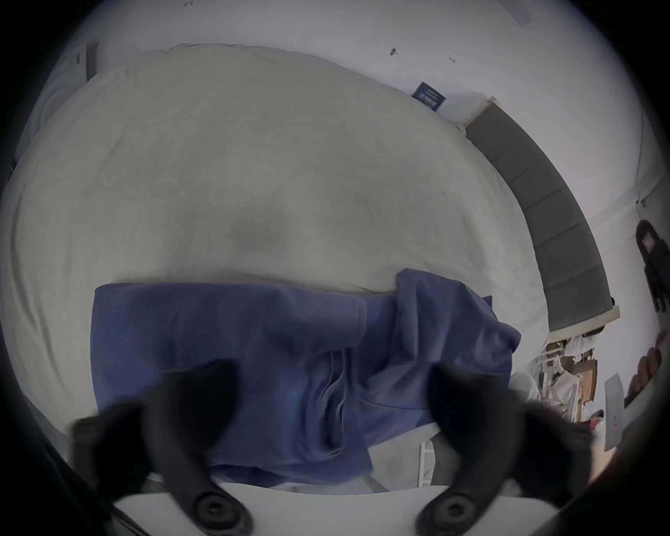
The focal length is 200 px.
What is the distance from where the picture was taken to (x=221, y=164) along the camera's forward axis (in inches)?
6.72

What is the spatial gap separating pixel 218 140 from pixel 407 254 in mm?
269

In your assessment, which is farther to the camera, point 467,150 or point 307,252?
point 467,150

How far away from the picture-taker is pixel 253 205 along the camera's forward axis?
0.17m

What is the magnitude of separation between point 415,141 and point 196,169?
17.39 inches

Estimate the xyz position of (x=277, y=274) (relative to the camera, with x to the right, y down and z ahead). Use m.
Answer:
(-0.048, 0.004, 0.162)

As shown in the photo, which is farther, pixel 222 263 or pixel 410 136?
pixel 410 136

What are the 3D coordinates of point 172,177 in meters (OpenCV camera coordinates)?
(-0.166, -0.093, 0.144)

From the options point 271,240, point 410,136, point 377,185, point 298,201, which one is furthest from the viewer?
point 410,136

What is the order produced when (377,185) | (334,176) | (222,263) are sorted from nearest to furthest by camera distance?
(222,263), (334,176), (377,185)

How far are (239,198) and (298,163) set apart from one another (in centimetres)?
8.6

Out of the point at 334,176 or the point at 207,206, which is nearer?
the point at 207,206

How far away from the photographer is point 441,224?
11.36 inches

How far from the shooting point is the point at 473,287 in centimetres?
27.4

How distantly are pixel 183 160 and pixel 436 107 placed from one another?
1.25m

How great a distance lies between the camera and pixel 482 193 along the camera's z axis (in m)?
0.45

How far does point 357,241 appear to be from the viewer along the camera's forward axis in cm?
20.7

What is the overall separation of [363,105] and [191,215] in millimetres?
445

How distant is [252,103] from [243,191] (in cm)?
19.7

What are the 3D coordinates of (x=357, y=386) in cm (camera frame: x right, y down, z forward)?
(1.8, 9.5, 14.3)

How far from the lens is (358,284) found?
19.1cm

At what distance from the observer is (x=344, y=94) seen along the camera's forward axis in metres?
0.35

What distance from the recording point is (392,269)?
0.21 m
